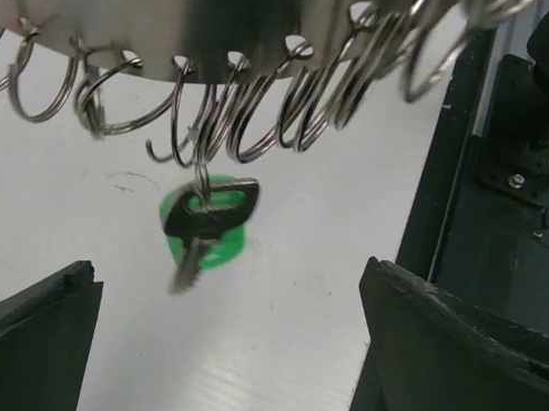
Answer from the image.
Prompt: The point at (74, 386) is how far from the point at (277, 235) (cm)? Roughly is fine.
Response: about 29 centimeters

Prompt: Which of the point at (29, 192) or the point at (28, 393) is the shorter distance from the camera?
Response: the point at (28, 393)

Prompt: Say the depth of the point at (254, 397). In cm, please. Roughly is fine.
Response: about 33 centimeters

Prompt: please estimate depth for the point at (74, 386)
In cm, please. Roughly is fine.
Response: about 12 centimeters

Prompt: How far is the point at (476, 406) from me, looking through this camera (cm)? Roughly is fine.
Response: about 8 centimeters

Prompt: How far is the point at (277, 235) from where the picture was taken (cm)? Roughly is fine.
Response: about 40 centimeters

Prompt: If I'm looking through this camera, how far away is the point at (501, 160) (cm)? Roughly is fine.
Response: about 49 centimeters

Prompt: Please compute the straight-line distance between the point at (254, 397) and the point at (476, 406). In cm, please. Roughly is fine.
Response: about 28 centimeters

